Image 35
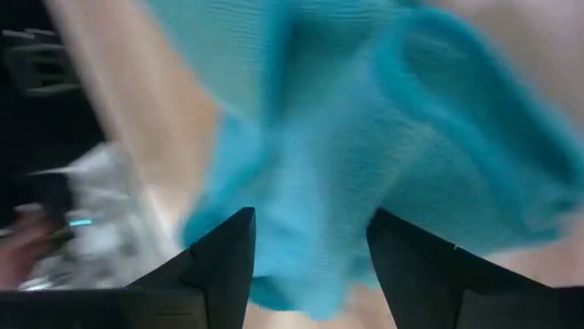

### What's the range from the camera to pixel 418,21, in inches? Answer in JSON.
{"value_in": 3.8}

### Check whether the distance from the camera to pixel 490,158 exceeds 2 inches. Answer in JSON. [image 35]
{"value": true}

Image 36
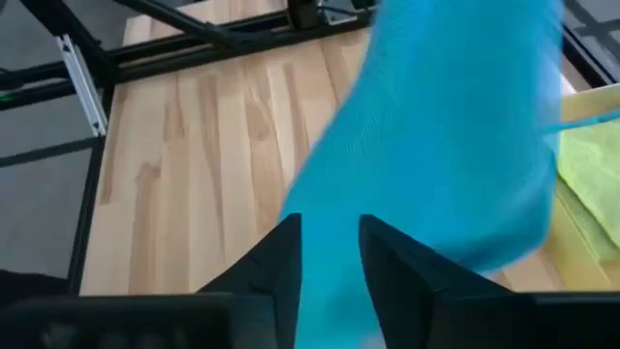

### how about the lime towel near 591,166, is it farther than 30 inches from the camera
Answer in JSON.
{"value": false}

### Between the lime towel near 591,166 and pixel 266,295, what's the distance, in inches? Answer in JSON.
{"value_in": 16.3}

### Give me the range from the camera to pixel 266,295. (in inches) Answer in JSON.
{"value_in": 2.2}

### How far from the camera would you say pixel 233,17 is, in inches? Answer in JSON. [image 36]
{"value_in": 23.8}

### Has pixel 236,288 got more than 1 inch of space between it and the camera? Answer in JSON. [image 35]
{"value": true}

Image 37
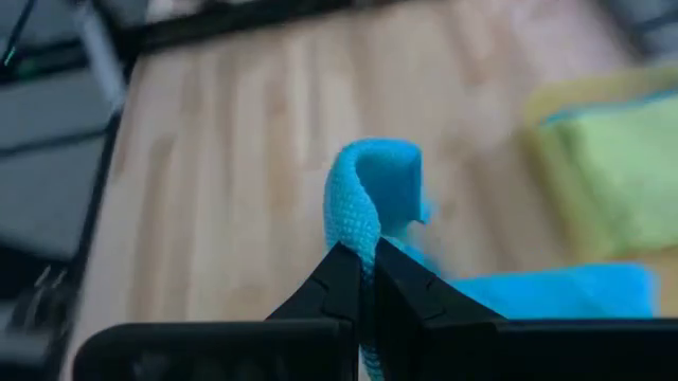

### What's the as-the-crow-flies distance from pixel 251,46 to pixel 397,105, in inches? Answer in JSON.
{"value_in": 10.6}

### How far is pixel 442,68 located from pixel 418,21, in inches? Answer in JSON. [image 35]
{"value_in": 0.6}

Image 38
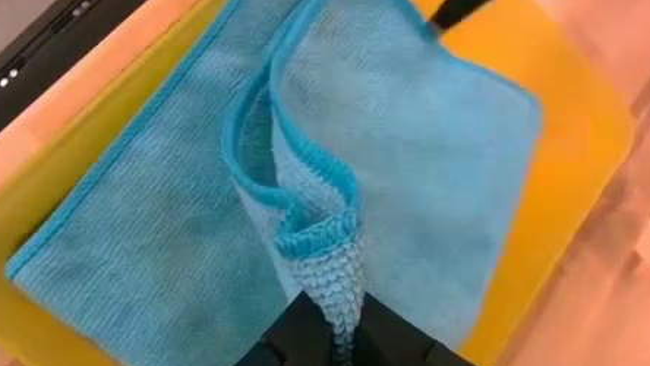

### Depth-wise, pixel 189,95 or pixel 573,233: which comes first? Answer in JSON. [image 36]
{"value": "pixel 573,233"}

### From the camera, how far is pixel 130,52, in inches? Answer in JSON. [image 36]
{"value_in": 22.1}

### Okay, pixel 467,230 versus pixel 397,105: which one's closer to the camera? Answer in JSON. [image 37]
{"value": "pixel 467,230"}

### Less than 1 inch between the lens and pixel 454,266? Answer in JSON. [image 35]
{"value": false}

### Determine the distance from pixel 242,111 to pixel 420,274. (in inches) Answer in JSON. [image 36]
{"value_in": 18.3}

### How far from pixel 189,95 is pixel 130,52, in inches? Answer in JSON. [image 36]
{"value_in": 6.0}

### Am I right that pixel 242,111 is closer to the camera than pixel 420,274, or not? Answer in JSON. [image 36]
{"value": false}

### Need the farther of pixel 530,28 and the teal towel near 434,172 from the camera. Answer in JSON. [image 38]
{"value": "pixel 530,28"}

